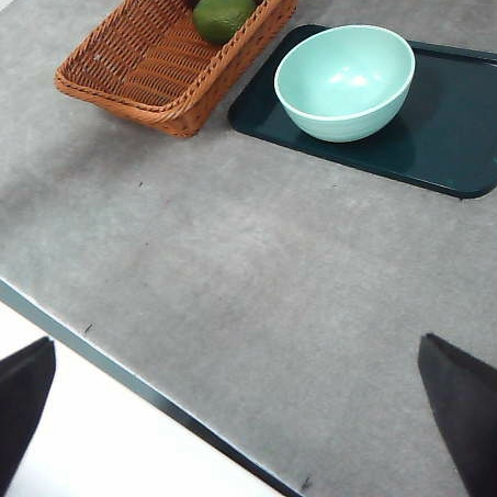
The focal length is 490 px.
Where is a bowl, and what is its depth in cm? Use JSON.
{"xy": [343, 80], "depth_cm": 48.3}
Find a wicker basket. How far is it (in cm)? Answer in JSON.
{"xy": [144, 66], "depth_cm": 60.5}
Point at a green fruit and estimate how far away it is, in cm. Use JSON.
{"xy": [222, 11], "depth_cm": 53.5}
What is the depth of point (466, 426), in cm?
10.1
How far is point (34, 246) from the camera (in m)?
0.500
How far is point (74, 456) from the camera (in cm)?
37.1
